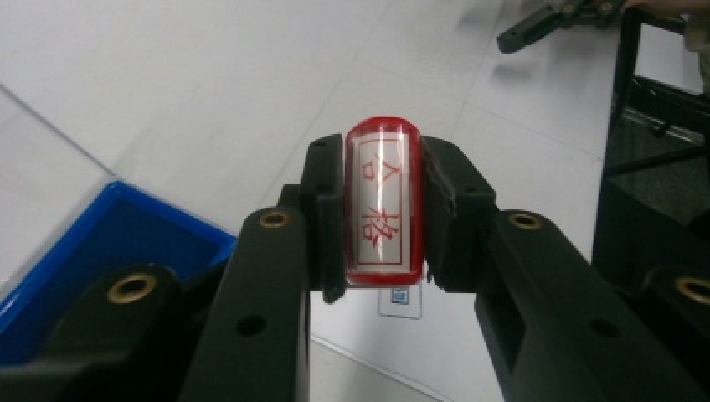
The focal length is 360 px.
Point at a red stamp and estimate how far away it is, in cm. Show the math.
Position in the image: (384, 205)
Edge pixels: (383, 118), (383, 287)
Span in the image = 287 - 118 = 169 px
Actual span ≈ 4.8 cm
Distance from the camera = focal length × actual span / span in the image = 360 × 4.8 / 169 = 10.2 cm
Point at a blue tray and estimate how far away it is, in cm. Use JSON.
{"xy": [91, 252], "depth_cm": 18.5}
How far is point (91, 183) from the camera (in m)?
0.22
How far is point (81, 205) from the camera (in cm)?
21.0
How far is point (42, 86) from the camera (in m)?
0.24
